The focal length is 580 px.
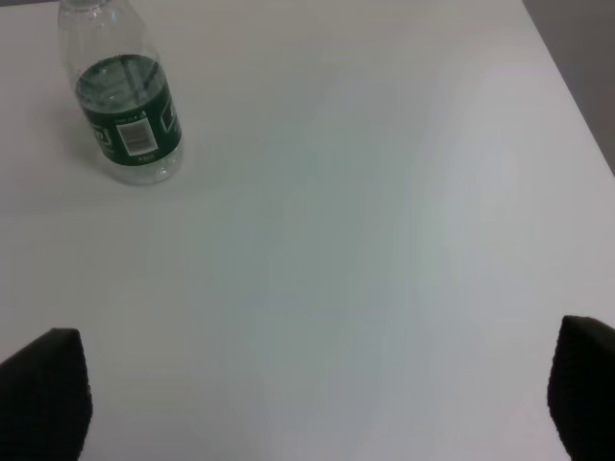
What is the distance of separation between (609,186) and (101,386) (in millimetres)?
377

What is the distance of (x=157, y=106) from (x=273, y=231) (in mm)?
116

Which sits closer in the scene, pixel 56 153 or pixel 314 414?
pixel 314 414

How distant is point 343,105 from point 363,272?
0.166 metres

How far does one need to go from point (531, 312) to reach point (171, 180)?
27.2 centimetres

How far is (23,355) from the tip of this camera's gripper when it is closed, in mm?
57

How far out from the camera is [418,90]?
1.632ft

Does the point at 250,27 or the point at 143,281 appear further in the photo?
the point at 250,27

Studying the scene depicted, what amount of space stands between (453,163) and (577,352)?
35.0 centimetres

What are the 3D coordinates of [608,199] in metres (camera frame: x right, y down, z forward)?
(0.220, -0.025, 0.425)

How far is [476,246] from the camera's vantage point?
0.402 meters

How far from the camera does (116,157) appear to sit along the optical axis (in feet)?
1.337

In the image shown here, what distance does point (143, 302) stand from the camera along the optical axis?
381 millimetres

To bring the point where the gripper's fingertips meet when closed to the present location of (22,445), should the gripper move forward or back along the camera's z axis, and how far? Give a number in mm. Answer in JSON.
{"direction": "back", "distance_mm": 26}

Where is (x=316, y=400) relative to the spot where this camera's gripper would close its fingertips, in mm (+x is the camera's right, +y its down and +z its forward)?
(2, 66, 220)

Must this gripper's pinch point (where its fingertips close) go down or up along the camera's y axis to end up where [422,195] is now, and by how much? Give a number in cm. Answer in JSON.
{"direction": "up", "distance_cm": 5.9}

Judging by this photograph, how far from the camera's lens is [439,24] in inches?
21.71

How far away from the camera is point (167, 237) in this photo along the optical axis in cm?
41.1

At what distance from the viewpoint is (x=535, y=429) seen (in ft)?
1.076

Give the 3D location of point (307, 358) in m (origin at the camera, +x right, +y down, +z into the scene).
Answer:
(0.002, 0.076, 0.355)

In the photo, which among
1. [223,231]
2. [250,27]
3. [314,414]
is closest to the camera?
[314,414]

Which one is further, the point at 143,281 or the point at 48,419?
the point at 143,281

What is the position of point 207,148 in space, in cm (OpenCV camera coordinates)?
(-7.8, -6.8, 46.2)

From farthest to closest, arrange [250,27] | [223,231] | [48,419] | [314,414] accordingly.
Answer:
[250,27] > [223,231] > [314,414] > [48,419]

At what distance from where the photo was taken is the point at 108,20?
1.142 feet

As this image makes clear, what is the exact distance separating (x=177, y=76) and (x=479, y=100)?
0.262 meters

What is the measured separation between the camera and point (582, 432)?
0.367 feet
